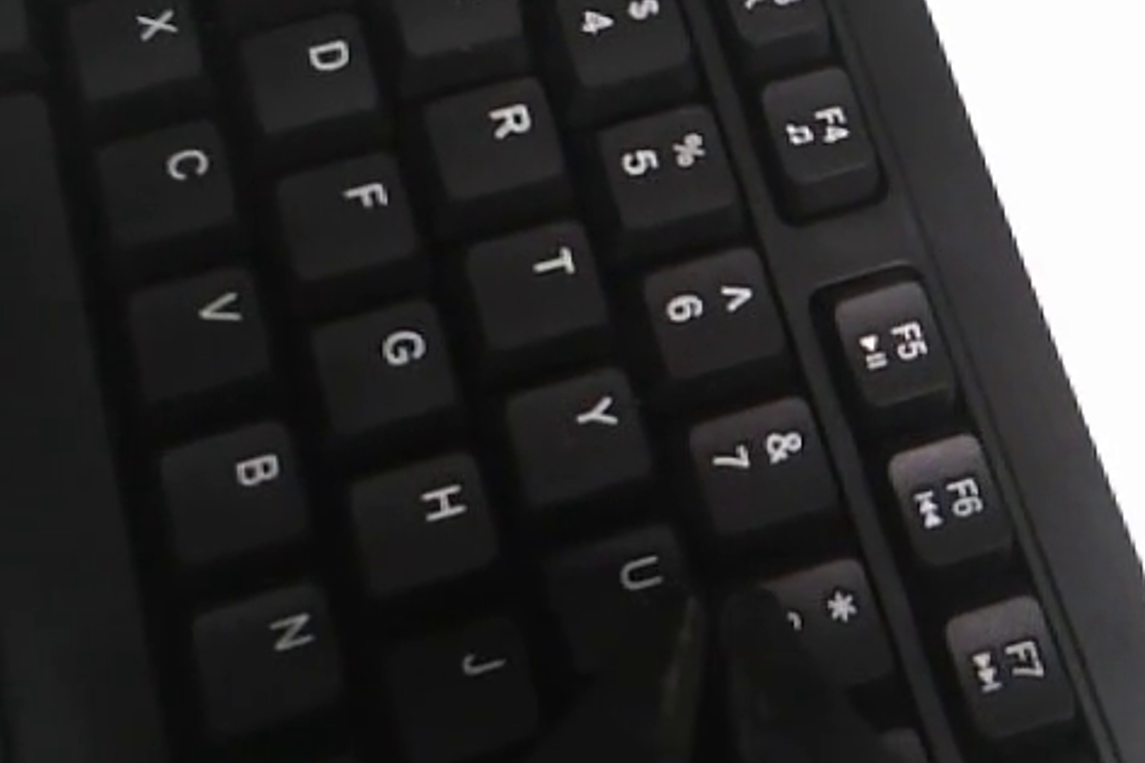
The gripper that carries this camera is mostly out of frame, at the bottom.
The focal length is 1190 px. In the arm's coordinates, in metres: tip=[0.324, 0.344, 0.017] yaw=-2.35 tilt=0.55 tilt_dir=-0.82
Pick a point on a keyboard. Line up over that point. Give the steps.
Keyboard: pixel (410, 238)
Where the gripper would land: (705, 734)
Offset right in the image ≈ -0.036 m
Offset up in the image ≈ 0.057 m
Image right, in the arm's axes = (cos(yaw), sin(yaw)) = (cos(-2.35), sin(-2.35)) = (-0.703, -0.711)
Image up, in the arm's axes = (-sin(yaw), cos(yaw)) = (0.711, -0.703)
Move = offset right * image right + offset up * image up = -0.036 * (-0.703, -0.711) + 0.057 * (0.711, -0.703) = (0.066, -0.014) m
New position = tip + move = (0.324, 0.344) + (0.066, -0.014) = (0.390, 0.330) m
Length of the move = sqrt(0.066^2 + (-0.014)^2) = 0.067 m
Lined up already (within 0.02 m)? 0.067 >= 0.02, so no
